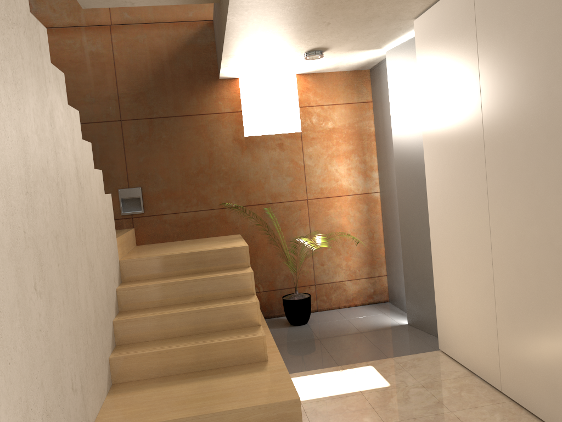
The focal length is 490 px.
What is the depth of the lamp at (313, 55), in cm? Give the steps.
Edges: (304, 56), (323, 54)
Real size: about 17.3 cm
Size in pixels = sqrt((323 - 304)^2 + (56 - 54)^2) = 19 px
Distance from the camera = focal length * real size / size in pixels = 490 * 17.3 / 19 = 446.2 cm
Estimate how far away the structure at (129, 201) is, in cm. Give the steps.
Edges: (129, 188), (132, 214)
Real size: about 26.6 cm
Size in pixels = sqrt((132 - 129)^2 + (214 - 188)^2) = 26 px
Distance from the camera = focal length * real size / size in pixels = 490 * 26.6 / 26 = 501.3 cm
